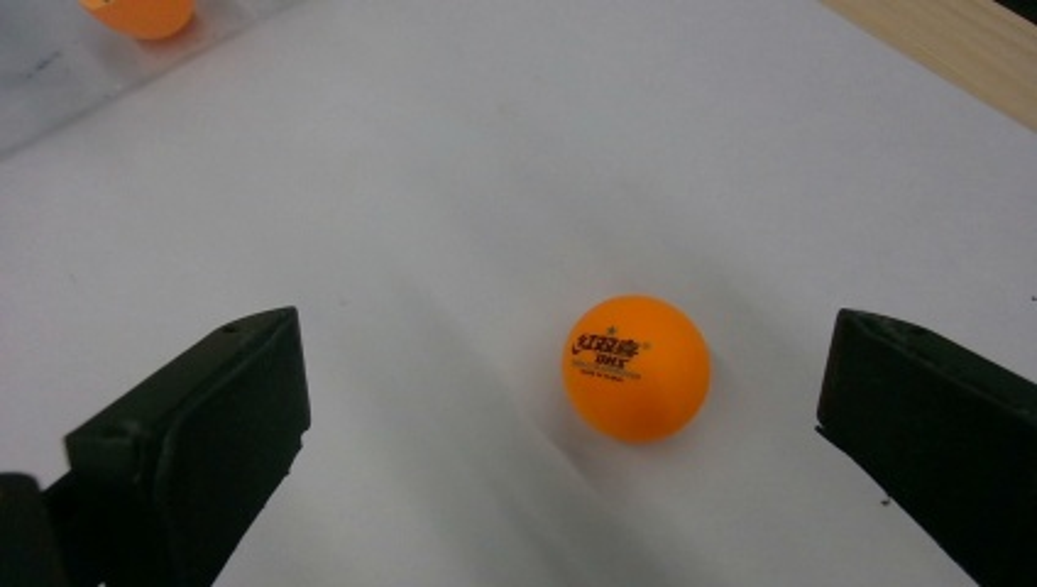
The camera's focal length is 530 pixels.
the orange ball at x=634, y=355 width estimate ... 0.04 metres.
